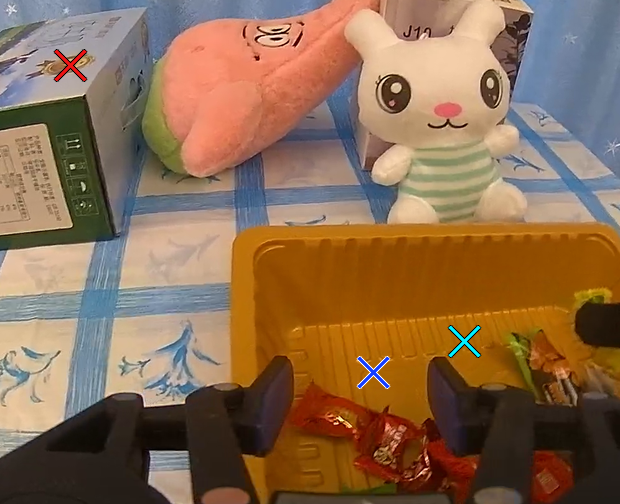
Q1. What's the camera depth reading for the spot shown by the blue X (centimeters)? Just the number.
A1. 28.5

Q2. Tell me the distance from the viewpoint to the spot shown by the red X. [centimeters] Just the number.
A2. 32.3

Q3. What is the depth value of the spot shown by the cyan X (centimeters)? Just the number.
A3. 30.3

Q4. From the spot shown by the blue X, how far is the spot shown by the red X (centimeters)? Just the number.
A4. 33.2

